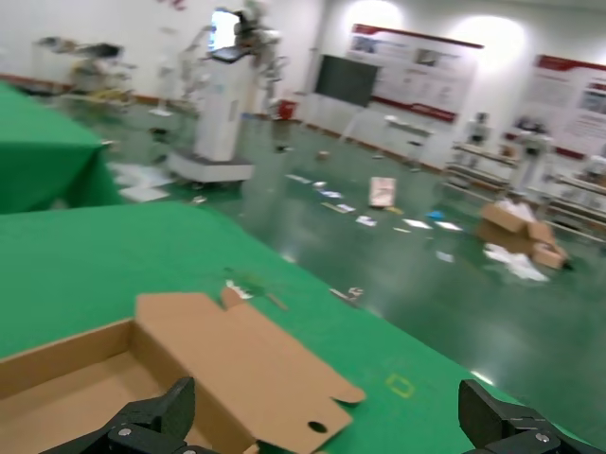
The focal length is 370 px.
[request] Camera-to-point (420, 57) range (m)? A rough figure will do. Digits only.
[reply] 6.5
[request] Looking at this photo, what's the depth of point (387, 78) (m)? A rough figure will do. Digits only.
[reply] 6.8
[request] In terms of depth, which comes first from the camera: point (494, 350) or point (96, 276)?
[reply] point (96, 276)
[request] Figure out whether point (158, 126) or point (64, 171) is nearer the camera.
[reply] point (64, 171)
